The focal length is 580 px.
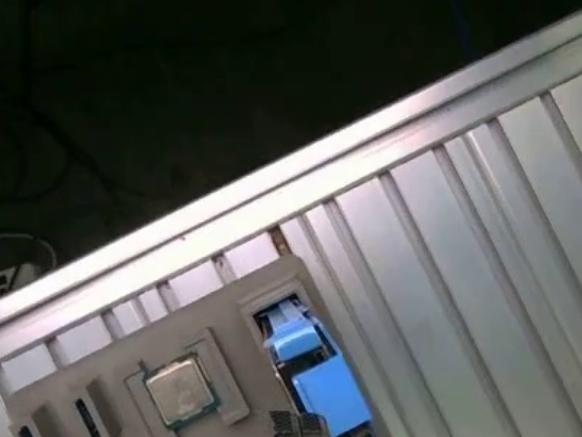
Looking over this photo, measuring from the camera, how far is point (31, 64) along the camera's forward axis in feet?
3.86

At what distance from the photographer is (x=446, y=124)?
14.98 inches

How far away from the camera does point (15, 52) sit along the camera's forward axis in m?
1.18

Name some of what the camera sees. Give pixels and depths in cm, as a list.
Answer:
- processor chip [177, 392]: 34.4 cm

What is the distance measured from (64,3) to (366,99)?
2.195 feet

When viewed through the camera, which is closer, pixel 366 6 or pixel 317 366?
pixel 317 366

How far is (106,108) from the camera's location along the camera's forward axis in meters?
1.19

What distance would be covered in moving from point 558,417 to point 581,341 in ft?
0.17

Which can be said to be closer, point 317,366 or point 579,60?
point 317,366

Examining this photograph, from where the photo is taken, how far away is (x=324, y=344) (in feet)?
0.72

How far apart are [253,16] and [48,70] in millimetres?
446

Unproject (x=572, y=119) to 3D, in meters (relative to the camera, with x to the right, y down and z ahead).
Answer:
(0.186, -0.065, 0.387)

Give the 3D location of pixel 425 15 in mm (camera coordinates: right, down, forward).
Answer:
(288, -435, 1241)

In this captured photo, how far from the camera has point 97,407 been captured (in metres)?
0.33

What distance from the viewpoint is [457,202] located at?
0.38 m

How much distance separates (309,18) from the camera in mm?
1221

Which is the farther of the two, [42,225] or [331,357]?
[42,225]

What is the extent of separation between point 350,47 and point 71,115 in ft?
1.99
